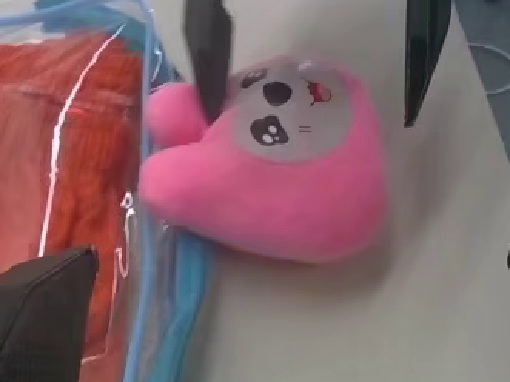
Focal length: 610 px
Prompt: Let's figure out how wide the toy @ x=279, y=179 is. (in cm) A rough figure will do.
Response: 8 centimetres.

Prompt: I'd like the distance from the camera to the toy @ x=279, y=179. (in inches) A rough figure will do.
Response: 9 inches.

